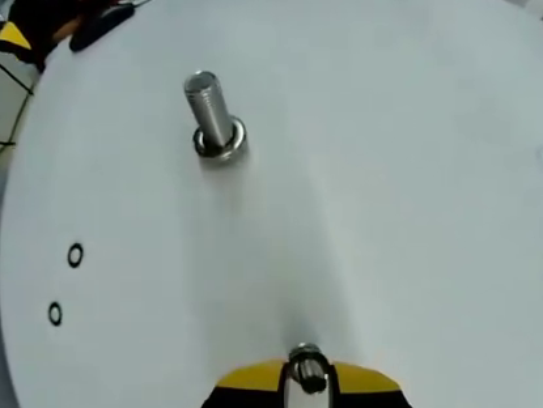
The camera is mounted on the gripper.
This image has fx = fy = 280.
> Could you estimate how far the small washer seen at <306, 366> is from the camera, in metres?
about 0.112 metres
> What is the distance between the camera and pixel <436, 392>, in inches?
about 4.8 inches
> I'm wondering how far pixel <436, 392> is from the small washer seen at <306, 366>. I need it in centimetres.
about 9.7 centimetres
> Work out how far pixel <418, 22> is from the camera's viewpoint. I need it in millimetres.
about 260 millimetres
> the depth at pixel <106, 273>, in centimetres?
about 16.6 centimetres
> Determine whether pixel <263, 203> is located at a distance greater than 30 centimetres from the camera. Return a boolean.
false
